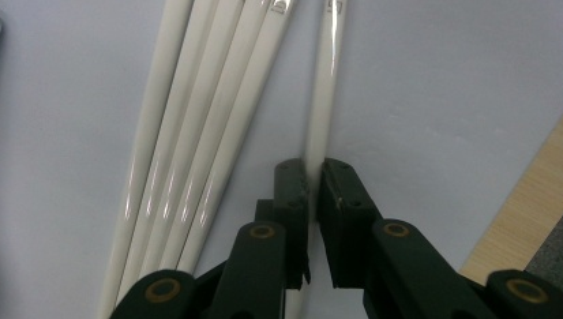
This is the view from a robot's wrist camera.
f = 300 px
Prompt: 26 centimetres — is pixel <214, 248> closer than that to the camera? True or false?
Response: true

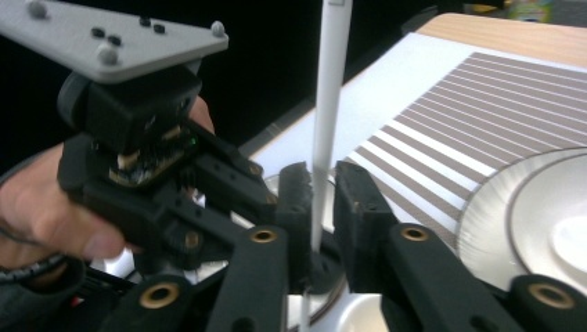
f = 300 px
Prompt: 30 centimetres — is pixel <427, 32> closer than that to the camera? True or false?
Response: false

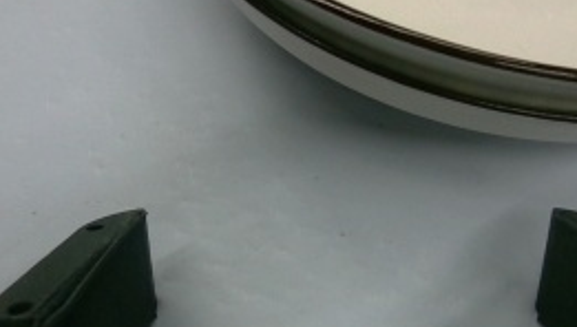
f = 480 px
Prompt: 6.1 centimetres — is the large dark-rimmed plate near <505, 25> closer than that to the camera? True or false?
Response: false

